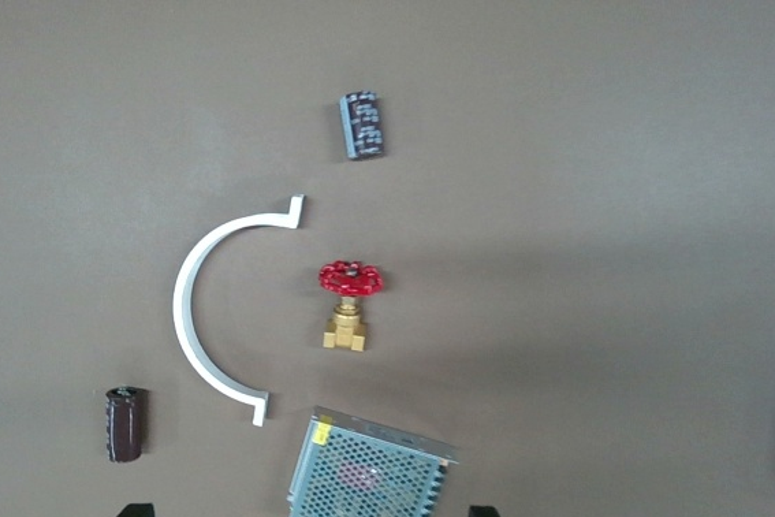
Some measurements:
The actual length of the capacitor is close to 7 cm.
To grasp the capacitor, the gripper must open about 3 cm.
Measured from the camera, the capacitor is 46 cm away.
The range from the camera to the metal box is 46 cm.
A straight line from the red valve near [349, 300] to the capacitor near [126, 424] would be 23 cm long.
